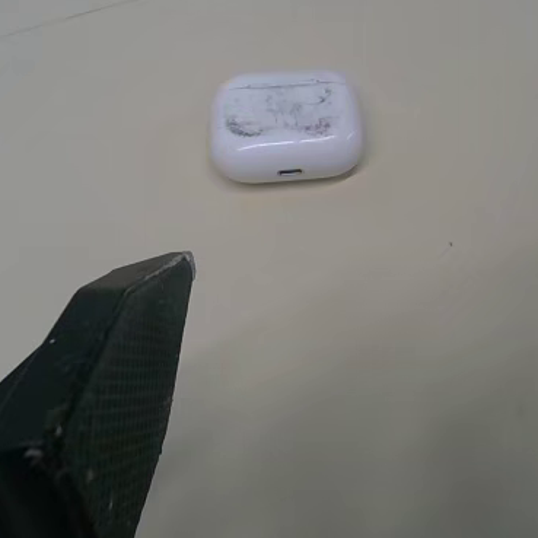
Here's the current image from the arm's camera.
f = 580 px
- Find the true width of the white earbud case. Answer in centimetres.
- 5.1 centimetres.
